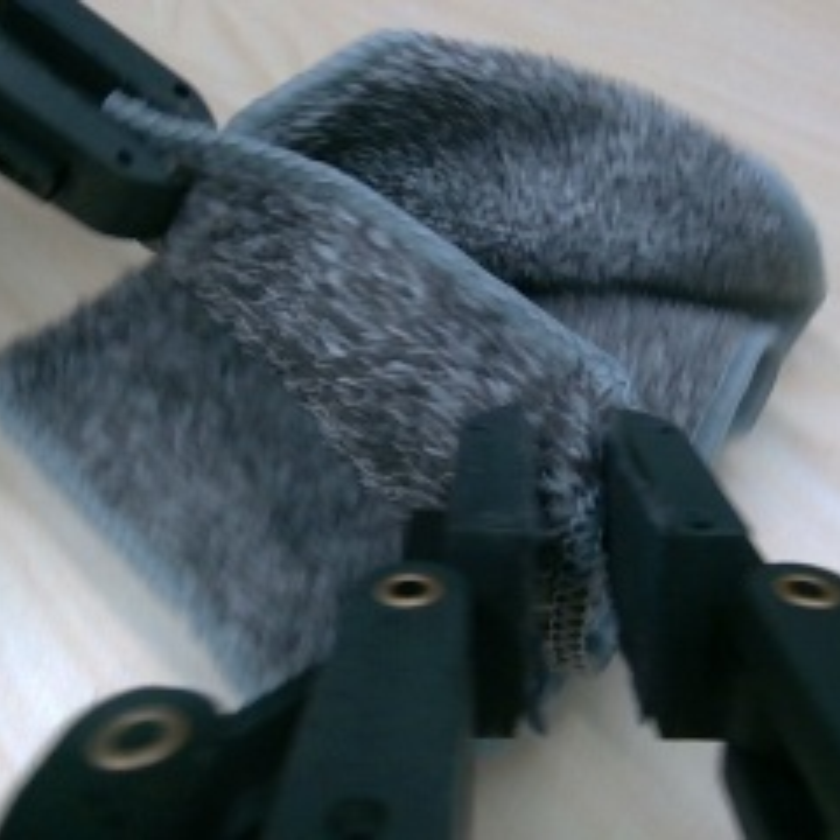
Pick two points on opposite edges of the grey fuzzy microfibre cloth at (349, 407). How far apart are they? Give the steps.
True size ≈ 12.4 cm
Edge pixels: (216, 650), (542, 58)
Apparent size = √((542 - 216)² + (650 - 58)²) = 676 px
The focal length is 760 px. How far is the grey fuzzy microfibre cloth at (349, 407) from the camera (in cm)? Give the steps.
Distance from the camera = focal length × true size / apparent size = 760 × 12.4 / 676 = 13.9 cm
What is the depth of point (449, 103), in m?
0.143
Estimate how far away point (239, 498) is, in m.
0.144
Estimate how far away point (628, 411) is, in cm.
10.1
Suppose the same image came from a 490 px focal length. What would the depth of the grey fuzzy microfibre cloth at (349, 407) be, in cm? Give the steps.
Distance from the camera = focal length × true size / apparent size = 490 × 12.4 / 676 = 9.0 cm
